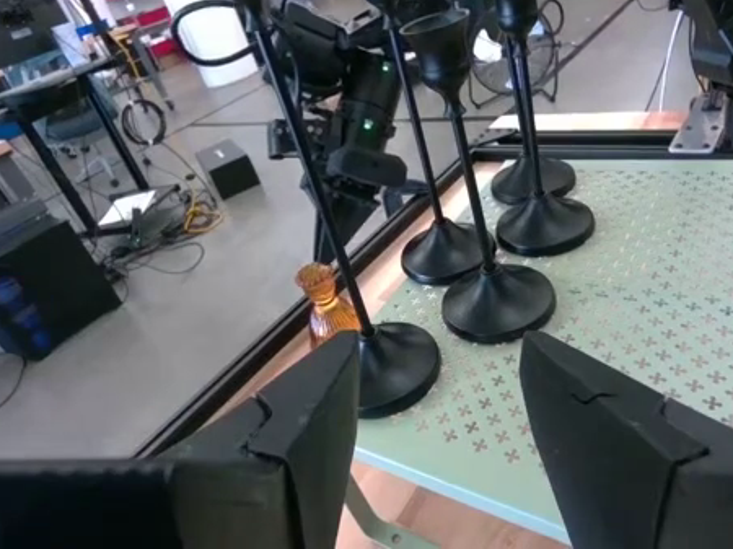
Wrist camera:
Measured only along the gripper's pointing direction, how far away from the fingertips is the black candle stick holder at (499, 302) (cm)? Just the number.
Answer: 18
Does the extended centerline of the gripper come within 4.8 centimeters of the black candle stick holder at (499, 302)? (yes/no)
Answer: No.
